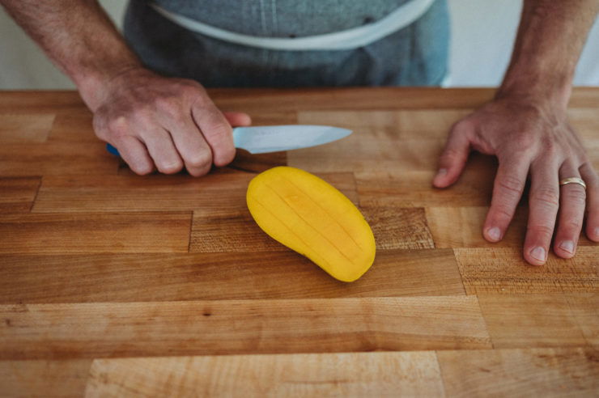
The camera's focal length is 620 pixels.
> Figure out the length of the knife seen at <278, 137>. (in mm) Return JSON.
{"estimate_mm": 208}
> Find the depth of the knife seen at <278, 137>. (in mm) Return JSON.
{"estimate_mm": 522}
